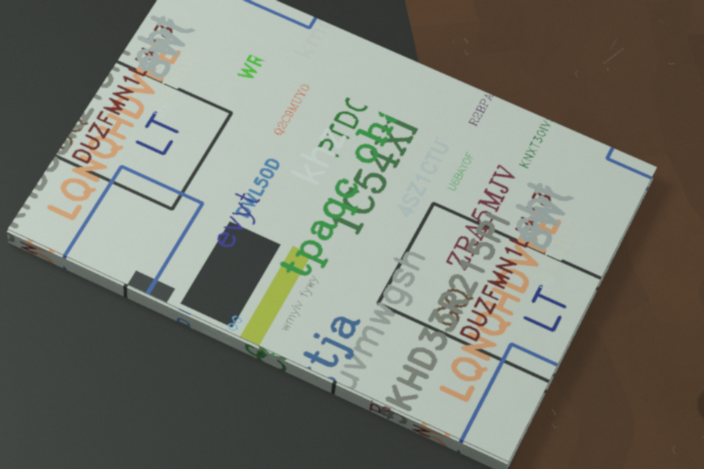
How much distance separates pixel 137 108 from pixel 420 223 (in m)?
0.137

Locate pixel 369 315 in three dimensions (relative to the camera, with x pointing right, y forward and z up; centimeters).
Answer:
(0.8, 107.8, -3.5)

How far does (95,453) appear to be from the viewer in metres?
1.050

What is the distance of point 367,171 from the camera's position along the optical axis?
1.114 metres

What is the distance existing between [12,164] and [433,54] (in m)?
0.200

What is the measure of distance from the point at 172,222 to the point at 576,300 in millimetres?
179

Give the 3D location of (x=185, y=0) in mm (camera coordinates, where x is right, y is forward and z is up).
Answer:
(-76, 1153, 107)

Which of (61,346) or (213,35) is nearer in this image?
(61,346)

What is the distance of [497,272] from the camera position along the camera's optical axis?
1.092 m

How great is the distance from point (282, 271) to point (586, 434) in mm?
148

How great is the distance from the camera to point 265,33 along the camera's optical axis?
1.147 metres

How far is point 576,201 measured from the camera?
111.2cm

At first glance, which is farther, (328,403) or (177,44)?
(177,44)

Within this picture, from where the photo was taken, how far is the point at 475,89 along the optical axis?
3.736ft

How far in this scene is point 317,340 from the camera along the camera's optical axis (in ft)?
3.512

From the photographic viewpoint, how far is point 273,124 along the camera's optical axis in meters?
1.123
